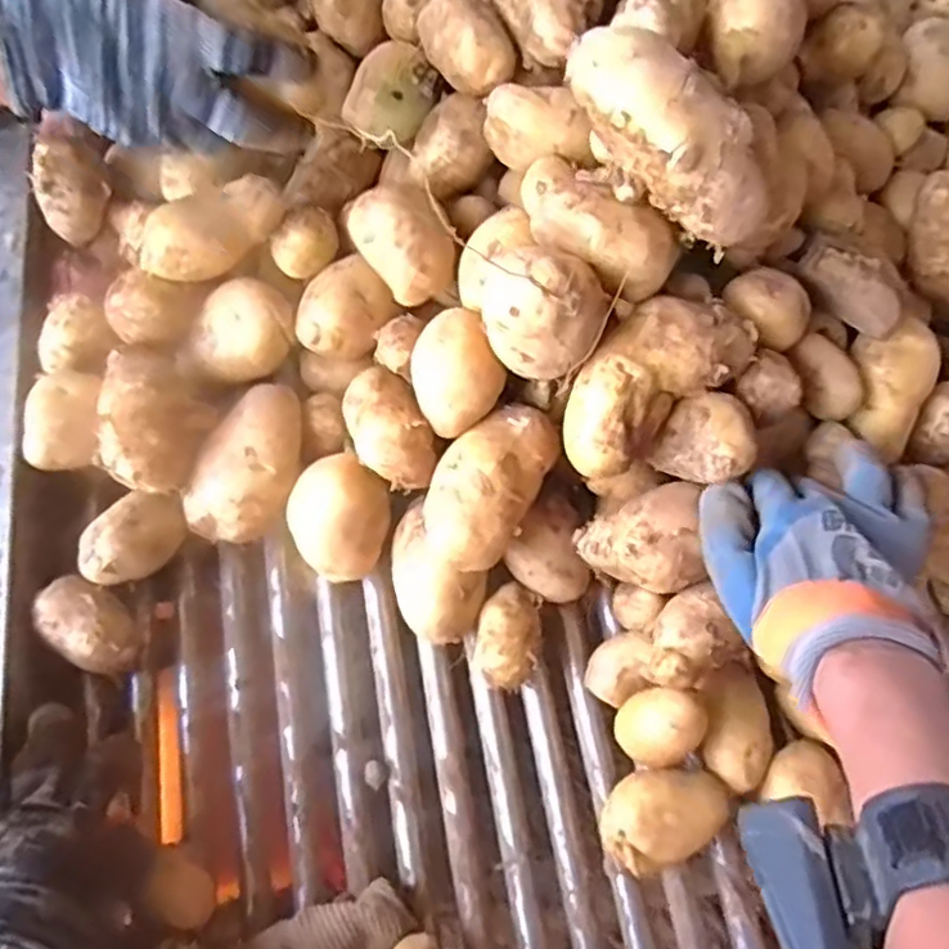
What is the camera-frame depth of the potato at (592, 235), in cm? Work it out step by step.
Edge pixels: (524, 174), (669, 275)
Physical size parallel to the image plane ≈ 9.6 cm
Size in the image = √((669 − 524)² + (275 − 174)²) = 177 px
Focal length ≈ 770 px
Distance from the camera = focal length × physical size / size in the image = 770 × 9.6 / 177 = 41.8 cm
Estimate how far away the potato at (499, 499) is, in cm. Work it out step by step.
Edge pixels: (532, 407), (445, 560)
Physical size parallel to the image plane ≈ 10.9 cm
Size in the image = √((532 − 445)² + (560 − 407)²) = 176 px
Distance from the camera = focal length × physical size / size in the image = 770 × 10.9 / 176 = 47.7 cm
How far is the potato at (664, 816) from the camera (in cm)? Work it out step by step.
Edge pixels: (599, 821), (729, 821)
Physical size parallel to the image plane ≈ 7.7 cm
Size in the image = 729 − 599 = 130 px
Distance from the camera = focal length × physical size / size in the image = 770 × 7.7 / 130 = 45.6 cm
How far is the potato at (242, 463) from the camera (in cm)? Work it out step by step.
Edge pixels: (284, 384), (213, 542)
Physical size parallel to the image plane ≈ 11.3 cm
Size in the image = √((284 − 213)² + (542 − 384)²) = 173 px
Distance from the camera = focal length × physical size / size in the image = 770 × 11.3 / 173 = 50.3 cm
